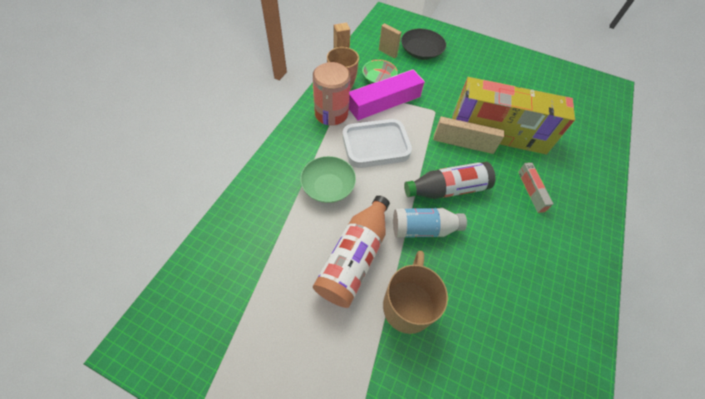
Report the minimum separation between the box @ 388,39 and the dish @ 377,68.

~0.044 metres

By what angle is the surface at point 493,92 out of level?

~0 degrees

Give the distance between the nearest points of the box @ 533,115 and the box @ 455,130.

~0.013 metres

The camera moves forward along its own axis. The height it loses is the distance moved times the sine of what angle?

~59 degrees

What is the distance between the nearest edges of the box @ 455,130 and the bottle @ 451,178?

~0.059 metres

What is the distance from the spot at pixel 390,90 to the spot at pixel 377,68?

~0.131 metres

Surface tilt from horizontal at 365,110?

~90 degrees

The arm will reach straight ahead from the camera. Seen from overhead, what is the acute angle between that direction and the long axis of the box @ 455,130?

~80 degrees

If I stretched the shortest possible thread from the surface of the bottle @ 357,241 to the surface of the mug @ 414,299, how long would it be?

~0.039 metres

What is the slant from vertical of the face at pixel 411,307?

~90 degrees

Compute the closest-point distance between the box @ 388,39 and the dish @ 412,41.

~0.015 metres

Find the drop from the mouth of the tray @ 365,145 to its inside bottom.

~0.011 metres

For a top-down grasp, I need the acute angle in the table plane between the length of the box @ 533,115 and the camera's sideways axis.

~14 degrees

